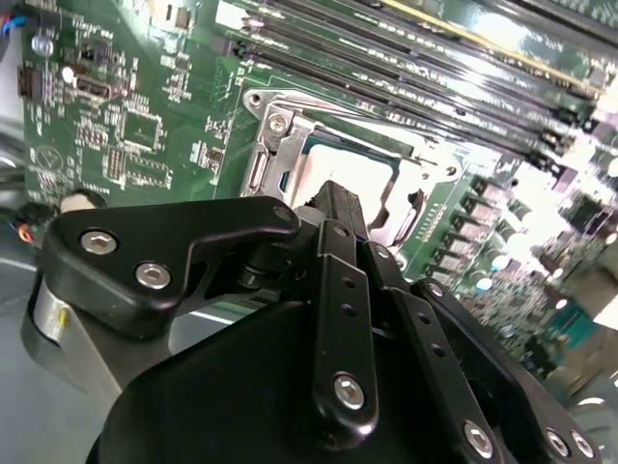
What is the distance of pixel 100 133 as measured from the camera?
175 mm

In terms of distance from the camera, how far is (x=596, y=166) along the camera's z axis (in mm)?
177

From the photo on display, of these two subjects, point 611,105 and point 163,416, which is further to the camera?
point 611,105

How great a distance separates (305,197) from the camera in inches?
7.05

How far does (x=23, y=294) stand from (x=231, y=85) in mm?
144

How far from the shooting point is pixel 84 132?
17.5 cm

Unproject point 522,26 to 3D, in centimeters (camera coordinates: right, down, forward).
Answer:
(8.4, -7.9, 14.8)

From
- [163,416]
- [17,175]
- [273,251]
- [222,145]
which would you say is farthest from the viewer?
[17,175]

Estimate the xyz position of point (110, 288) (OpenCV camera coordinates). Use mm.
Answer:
(-35, 11, 67)

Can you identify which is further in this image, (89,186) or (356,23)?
(89,186)

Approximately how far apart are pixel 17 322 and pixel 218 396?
0.554ft

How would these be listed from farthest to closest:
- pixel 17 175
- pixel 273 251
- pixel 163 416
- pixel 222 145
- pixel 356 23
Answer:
pixel 17 175
pixel 222 145
pixel 356 23
pixel 273 251
pixel 163 416

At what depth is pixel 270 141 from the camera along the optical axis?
17.0cm

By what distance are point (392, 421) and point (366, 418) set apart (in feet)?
0.042

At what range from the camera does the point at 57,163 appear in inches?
7.18

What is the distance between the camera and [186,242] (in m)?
0.086

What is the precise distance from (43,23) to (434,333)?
0.604ft

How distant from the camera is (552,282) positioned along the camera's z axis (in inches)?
8.28

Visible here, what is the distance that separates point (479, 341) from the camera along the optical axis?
10.7cm

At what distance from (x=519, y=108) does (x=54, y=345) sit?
0.182 meters

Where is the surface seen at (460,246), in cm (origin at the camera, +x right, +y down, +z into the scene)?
(7.7, 0.9, 19.2)

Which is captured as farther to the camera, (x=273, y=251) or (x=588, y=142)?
(x=588, y=142)

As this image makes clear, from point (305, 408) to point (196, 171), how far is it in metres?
0.143
